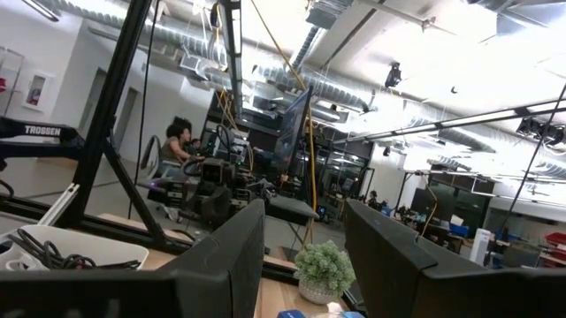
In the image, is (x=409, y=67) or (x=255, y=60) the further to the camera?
(x=255, y=60)

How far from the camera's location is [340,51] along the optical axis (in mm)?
3812

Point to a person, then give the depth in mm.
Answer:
(177,140), 3642 mm

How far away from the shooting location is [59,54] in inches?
150.67

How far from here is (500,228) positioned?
15.552 feet

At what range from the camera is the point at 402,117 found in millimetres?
4629

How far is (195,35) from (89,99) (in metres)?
1.854

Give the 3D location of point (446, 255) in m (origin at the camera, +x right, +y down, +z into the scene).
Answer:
(0.037, 0.021, 0.064)

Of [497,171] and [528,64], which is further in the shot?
[497,171]

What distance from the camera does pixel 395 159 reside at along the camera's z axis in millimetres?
5134

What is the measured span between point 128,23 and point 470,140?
5298 millimetres

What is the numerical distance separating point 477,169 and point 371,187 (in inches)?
71.98

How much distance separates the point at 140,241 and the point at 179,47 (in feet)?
14.272

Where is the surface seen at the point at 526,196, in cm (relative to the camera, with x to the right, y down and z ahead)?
(414.6, 60.1, 478.1)

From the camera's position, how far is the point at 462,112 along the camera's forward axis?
14.001ft

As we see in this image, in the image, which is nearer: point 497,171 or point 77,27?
point 77,27

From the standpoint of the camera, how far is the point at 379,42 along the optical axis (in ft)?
10.927

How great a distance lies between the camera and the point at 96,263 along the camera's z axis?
1.565 feet
